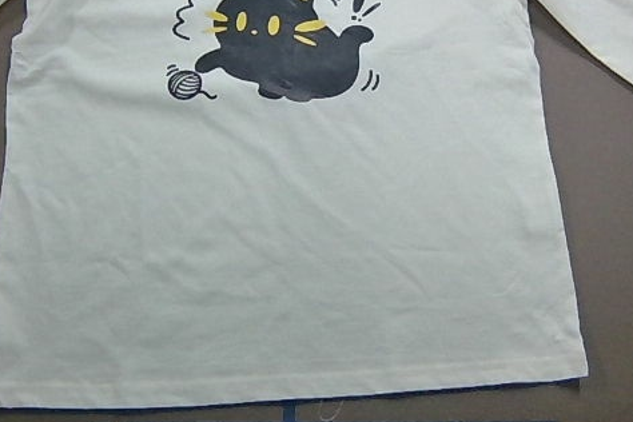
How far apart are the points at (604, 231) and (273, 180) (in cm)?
29.5
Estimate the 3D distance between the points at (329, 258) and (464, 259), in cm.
11.7
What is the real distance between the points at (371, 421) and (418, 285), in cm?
11.8
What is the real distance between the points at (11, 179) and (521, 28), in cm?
48.8
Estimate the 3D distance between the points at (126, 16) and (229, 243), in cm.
23.9
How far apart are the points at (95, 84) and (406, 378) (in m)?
0.378
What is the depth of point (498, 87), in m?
0.858
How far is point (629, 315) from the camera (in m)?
0.794
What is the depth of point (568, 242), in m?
0.814
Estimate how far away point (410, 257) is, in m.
0.810
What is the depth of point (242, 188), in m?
0.826
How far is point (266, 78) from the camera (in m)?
0.860
